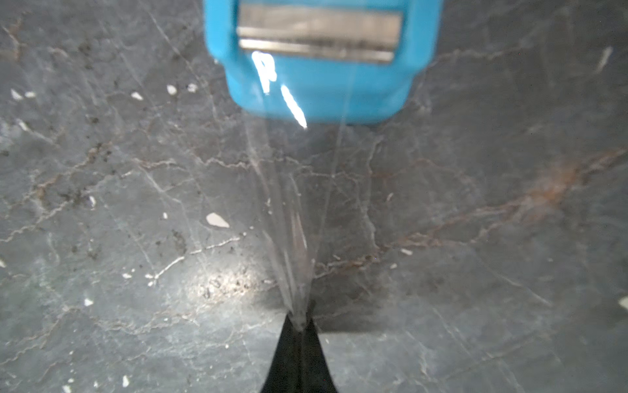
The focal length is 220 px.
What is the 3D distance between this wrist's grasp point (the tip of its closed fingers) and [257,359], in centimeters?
3.1

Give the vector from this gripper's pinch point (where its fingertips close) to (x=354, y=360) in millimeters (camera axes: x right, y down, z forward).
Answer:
(22, 18, 4)

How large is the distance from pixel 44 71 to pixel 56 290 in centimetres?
8.8

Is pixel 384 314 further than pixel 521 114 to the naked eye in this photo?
Yes

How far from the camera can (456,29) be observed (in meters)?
0.07

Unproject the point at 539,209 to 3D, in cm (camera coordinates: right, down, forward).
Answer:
(8.3, 0.4, 7.7)

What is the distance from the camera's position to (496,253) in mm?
82

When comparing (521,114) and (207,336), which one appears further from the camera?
(207,336)

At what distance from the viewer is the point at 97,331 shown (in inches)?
4.16

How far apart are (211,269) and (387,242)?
0.07m

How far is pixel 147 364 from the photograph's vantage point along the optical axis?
108mm

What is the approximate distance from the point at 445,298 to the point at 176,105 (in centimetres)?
12.2

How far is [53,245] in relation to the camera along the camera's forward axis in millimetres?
95

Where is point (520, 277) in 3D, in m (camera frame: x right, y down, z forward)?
(0.083, 0.029, 0.084)

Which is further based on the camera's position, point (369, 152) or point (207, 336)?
point (207, 336)

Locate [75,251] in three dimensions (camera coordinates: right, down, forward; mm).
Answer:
(-100, 22, 95)

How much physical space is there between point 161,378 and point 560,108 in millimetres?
193

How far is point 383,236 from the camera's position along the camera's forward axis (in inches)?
3.30

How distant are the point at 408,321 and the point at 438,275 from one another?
0.02 meters

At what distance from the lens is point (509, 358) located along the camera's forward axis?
0.305 feet

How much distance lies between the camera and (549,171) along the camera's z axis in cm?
7.4

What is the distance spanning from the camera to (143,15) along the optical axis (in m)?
0.07

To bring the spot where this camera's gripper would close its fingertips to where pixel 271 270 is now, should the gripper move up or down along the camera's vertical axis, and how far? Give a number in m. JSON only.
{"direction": "up", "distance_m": 0.023}

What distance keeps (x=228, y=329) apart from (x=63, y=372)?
97 mm

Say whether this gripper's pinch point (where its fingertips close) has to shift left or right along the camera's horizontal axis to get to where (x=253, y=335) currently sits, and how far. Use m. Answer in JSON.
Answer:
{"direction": "left", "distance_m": 0.024}
